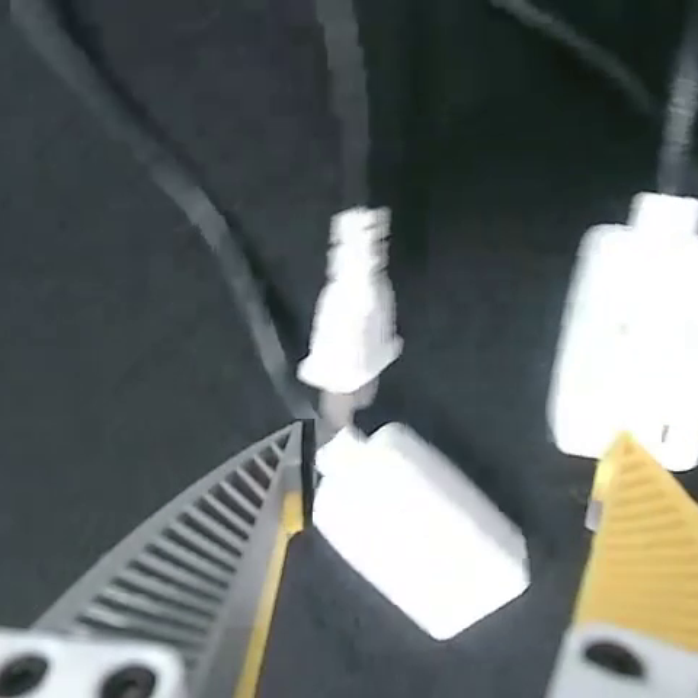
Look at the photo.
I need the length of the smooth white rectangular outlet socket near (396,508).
5.3 centimetres
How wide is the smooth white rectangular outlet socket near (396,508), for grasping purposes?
3.4 centimetres
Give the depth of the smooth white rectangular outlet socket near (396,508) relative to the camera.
15.1 centimetres
